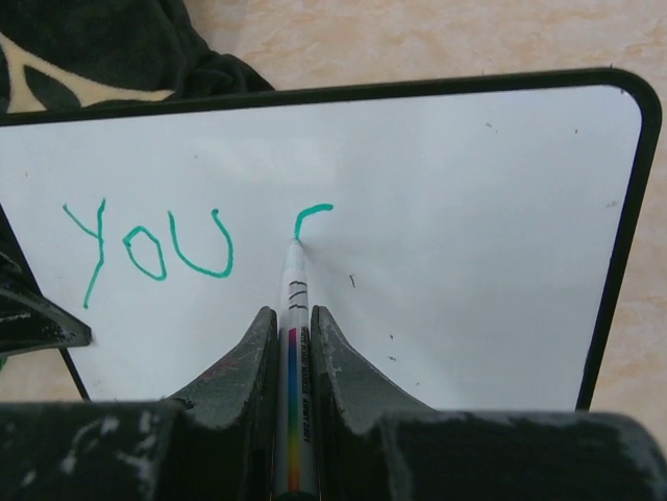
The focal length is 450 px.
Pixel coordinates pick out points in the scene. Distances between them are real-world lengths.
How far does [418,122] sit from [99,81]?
31.9cm

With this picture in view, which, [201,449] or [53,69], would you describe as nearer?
[201,449]

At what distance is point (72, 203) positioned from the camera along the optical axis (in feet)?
0.70

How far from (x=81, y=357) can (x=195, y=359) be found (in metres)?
0.08

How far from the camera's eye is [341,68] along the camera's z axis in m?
0.44

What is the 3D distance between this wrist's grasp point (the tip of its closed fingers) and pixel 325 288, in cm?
6.5

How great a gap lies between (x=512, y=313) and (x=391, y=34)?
0.34 metres

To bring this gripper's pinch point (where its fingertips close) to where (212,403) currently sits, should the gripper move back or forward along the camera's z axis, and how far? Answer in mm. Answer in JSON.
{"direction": "back", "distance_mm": 78}

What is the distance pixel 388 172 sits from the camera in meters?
0.18

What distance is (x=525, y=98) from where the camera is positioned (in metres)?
0.16

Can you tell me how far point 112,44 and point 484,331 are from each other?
0.37 metres

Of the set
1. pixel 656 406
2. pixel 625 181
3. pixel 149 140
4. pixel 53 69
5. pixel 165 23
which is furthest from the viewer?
pixel 165 23

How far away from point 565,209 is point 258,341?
5.29 inches

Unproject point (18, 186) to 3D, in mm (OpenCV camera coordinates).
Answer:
(-157, -32, 215)

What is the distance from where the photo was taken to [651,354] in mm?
296

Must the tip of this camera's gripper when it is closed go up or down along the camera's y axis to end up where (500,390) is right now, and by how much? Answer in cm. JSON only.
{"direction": "down", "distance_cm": 4.6}

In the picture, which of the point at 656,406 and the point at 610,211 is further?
the point at 656,406

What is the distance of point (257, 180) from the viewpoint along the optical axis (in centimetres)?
19.2

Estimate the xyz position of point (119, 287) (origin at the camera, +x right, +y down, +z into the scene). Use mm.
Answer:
(-117, 20, 239)

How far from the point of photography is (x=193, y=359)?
25.6cm

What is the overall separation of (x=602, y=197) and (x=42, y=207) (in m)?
0.25

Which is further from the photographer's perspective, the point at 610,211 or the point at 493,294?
the point at 493,294

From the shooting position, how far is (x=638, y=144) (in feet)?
0.53

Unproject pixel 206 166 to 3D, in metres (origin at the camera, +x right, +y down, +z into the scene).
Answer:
(-0.055, -0.036, 0.192)

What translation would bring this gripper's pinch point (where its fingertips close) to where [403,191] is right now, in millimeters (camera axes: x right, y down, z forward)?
(40, -45, 37)

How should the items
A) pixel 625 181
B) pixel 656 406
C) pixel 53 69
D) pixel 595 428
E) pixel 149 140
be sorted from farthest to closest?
1. pixel 53 69
2. pixel 656 406
3. pixel 149 140
4. pixel 625 181
5. pixel 595 428

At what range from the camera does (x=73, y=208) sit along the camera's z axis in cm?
21.6
